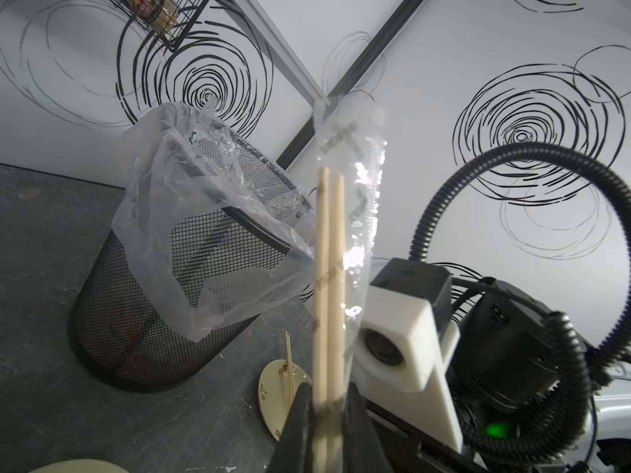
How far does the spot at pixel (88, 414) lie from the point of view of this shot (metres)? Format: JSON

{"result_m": 0.284}

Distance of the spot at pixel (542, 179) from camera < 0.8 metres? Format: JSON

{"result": true}

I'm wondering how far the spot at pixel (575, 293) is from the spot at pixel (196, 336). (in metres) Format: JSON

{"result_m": 0.739}

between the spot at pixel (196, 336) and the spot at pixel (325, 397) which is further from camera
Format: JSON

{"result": "spot at pixel (196, 336)"}

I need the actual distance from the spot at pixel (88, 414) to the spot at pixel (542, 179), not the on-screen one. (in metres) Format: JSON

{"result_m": 0.866}

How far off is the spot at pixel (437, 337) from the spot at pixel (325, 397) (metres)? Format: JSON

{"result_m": 0.049}

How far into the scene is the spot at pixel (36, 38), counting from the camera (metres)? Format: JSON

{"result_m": 0.376}

